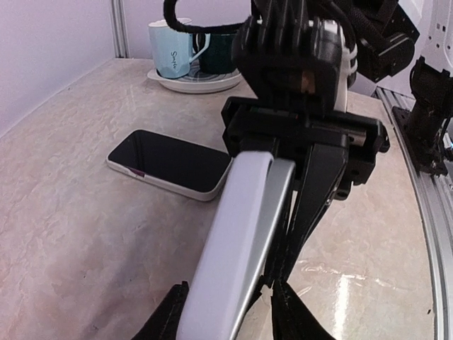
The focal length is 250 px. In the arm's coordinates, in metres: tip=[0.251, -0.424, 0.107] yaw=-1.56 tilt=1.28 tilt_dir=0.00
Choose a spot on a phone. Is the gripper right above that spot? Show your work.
Phone: at (189, 169)
Going straight down, the gripper lands at: (227, 334)
Gap right in the image ≈ -0.040 m
Gap up in the image ≈ 0.170 m
Image right, in the arm's axes = (cos(yaw), sin(yaw)) = (cos(-1.56), sin(-1.56)) = (0.011, -1.000)
Image up, in the arm's axes = (-sin(yaw), cos(yaw)) = (1.000, 0.011)
Move = gap right · image right + gap up · image up = -0.040 · (0.011, -1.000) + 0.170 · (1.000, 0.011) = (0.170, 0.042) m
Target = tip + move = (0.251, -0.424) + (0.170, 0.042) = (0.421, -0.382) m
Distance to move = √(0.170² + 0.042²) = 0.175 m
Lined up (within 0.02 m)? 0.175 ≥ 0.02, so no
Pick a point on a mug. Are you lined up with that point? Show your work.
Mug: at (172, 46)
Going straight down, the gripper lands at: (227, 334)
Gap right in the image ≈ -0.096 m
Gap up in the image ≈ 0.416 m
Image right, in the arm's axes = (cos(yaw), sin(yaw)) = (cos(-1.56), sin(-1.56)) = (0.011, -1.000)
Image up, in the arm's axes = (-sin(yaw), cos(yaw)) = (1.000, 0.011)
Move = gap right · image right + gap up · image up = -0.096 · (0.011, -1.000) + 0.416 · (1.000, 0.011) = (0.415, 0.101) m
Target = tip + move = (0.251, -0.424) + (0.415, 0.101) = (0.666, -0.323) m
Distance to move = √(0.415² + 0.101²) = 0.427 m
Lined up (within 0.02 m)? 0.427 ≥ 0.02, so no
